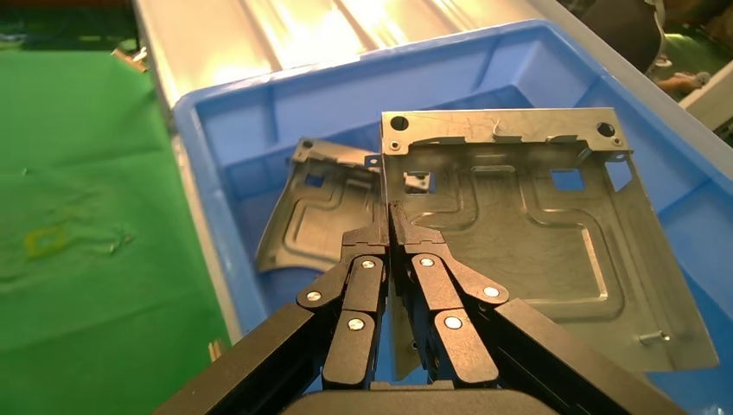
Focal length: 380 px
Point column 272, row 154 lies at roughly thirty-two centimetres from the camera.
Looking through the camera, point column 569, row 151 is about nineteen centimetres away.
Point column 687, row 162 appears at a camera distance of twenty-nine centimetres.
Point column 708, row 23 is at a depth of one hundred eighty-nine centimetres.
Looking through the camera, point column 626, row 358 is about fifteen centimetres away.
